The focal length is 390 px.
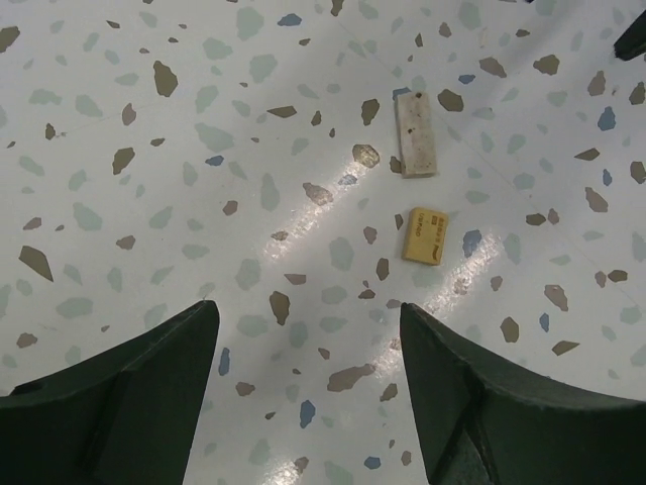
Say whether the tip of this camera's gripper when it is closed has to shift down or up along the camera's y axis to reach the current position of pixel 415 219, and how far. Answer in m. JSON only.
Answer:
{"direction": "up", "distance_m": 0.040}

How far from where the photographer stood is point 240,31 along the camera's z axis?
25.9 centimetres

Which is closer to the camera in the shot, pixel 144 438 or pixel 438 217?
pixel 144 438

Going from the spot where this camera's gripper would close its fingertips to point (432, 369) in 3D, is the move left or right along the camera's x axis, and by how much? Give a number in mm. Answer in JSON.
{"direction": "right", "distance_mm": 36}

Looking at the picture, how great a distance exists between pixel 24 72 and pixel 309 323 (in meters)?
0.238

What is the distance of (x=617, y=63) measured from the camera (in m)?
0.279

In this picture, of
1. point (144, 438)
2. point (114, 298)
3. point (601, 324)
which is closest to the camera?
point (144, 438)

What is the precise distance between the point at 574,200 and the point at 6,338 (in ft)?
1.200

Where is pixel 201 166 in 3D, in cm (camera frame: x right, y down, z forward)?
(-8.1, -5.0, 24.7)

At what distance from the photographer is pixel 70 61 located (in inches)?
9.75

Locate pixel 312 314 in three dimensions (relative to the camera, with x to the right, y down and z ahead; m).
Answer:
(-0.010, 0.042, 0.242)

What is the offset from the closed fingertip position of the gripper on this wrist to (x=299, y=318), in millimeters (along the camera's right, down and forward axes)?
(-10, 20, 93)

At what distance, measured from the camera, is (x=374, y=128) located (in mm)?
259

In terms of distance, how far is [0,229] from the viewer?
233 mm

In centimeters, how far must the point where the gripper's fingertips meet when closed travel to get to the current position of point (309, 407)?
11.3

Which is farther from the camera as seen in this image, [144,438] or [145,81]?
[145,81]

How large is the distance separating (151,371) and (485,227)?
223 mm

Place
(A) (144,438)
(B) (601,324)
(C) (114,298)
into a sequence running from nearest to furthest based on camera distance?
(A) (144,438)
(C) (114,298)
(B) (601,324)

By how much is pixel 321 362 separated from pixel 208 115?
171 mm

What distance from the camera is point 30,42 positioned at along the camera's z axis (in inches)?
9.73

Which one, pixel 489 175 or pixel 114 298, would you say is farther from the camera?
pixel 489 175

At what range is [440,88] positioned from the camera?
0.873 ft

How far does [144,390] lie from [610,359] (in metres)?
0.281

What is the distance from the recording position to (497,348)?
248 millimetres

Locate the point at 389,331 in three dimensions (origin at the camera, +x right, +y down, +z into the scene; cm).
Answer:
(3.7, 5.3, 24.4)

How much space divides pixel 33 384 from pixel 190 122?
206 mm

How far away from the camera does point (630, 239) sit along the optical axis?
26.4cm
